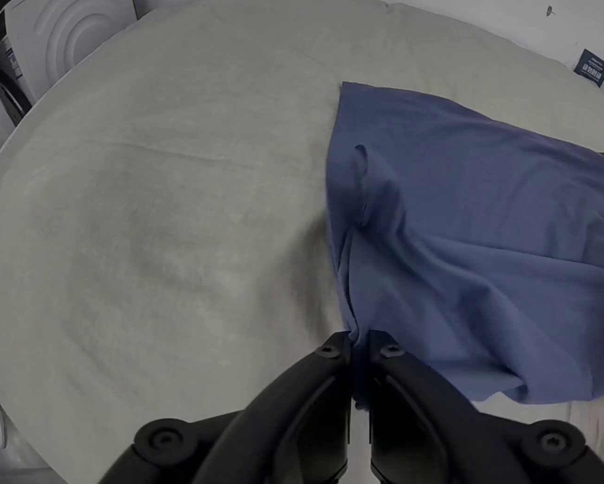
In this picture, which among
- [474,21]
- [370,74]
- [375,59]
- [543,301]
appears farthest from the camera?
[474,21]

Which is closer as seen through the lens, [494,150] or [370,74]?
[494,150]

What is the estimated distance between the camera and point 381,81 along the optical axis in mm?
297

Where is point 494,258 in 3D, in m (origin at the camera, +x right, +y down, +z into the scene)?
(0.155, 0.017, 0.177)

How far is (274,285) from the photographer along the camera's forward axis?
0.619 ft

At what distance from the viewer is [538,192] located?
0.206 m

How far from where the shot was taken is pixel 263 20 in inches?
17.43

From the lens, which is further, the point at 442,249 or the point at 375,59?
the point at 375,59

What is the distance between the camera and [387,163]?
0.225 meters

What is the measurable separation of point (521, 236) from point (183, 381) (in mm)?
302

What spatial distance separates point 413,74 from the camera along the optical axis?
0.311m

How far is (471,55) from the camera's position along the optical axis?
0.375 metres

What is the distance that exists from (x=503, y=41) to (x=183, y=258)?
0.970 meters

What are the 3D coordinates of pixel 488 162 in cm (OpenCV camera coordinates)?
(19.5, -8.2, 22.3)

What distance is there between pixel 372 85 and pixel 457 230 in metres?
0.221

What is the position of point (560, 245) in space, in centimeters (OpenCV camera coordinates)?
(25.1, 1.0, 17.6)

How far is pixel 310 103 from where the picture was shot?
0.276 m

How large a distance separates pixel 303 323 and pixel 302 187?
0.112m

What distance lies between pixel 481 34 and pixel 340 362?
899mm

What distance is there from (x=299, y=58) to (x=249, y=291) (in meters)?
0.335

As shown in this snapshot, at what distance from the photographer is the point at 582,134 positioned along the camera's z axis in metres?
0.263

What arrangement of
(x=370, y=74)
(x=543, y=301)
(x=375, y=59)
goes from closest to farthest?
(x=543, y=301) < (x=370, y=74) < (x=375, y=59)
